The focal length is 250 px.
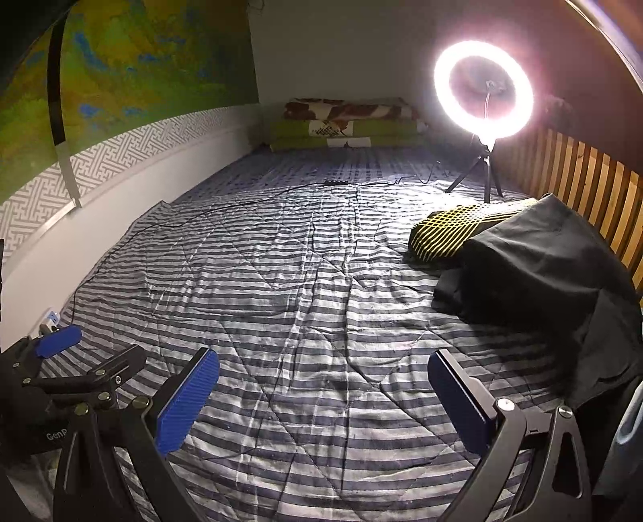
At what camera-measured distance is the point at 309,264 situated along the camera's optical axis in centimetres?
39.6

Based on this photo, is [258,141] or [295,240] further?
[258,141]

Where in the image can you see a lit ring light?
(484,90)

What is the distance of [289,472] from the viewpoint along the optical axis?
169 mm

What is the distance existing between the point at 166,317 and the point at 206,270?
0.120 metres

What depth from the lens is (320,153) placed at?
1.045 metres

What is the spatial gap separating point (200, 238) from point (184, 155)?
678mm

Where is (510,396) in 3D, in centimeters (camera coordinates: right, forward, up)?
(19.6, 18.2, -12.3)

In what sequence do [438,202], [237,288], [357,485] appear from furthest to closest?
[438,202], [237,288], [357,485]

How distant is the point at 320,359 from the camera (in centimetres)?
26.2

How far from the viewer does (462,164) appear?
809mm

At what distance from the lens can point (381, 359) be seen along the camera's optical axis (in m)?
0.252

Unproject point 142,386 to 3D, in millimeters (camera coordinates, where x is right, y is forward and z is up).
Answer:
(-236, 241, -142)

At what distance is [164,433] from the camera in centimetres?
5.7

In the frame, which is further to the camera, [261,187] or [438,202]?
[261,187]

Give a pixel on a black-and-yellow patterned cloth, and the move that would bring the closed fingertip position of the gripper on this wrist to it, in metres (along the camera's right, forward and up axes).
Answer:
[450, 229], offset (0.206, 0.230, 0.115)

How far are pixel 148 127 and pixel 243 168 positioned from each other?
508mm

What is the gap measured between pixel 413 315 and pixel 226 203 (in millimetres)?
619

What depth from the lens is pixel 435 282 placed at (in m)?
0.331
